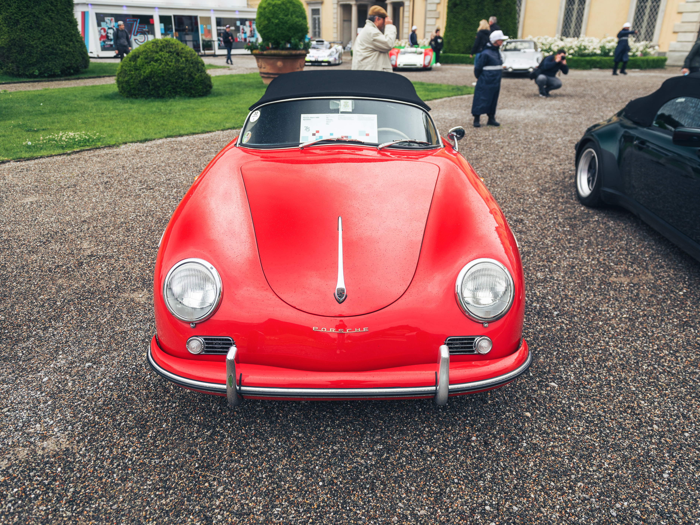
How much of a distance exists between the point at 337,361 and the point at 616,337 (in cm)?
209

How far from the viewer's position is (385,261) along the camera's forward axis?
7.40 ft

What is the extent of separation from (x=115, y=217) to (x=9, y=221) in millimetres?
1050

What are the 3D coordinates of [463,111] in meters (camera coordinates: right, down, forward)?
(2.56, -3.40, 10.80)

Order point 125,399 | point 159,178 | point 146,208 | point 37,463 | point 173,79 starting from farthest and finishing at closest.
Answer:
point 173,79, point 159,178, point 146,208, point 125,399, point 37,463

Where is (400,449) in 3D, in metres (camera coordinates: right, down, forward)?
(0.24, 0.89, 2.26)

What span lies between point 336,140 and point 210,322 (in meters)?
1.64

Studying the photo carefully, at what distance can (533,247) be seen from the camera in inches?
175

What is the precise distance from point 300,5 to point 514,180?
10550 millimetres

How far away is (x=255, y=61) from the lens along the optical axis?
26.4m

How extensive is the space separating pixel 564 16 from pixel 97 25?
26954 mm

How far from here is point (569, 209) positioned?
5311 mm

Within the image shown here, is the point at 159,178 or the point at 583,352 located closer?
the point at 583,352

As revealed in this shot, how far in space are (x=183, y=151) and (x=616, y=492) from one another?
723 cm

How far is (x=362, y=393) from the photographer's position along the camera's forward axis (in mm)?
2010

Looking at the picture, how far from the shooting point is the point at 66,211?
17.1ft

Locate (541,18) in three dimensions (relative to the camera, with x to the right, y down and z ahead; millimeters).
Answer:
(11378, -14471, 28516)

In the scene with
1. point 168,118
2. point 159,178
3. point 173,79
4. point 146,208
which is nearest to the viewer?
point 146,208

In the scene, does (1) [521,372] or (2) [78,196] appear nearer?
(1) [521,372]

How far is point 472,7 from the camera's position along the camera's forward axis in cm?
2549

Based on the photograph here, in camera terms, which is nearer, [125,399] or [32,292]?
[125,399]

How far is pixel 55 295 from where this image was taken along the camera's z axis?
11.8ft

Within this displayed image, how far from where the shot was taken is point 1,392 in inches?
102
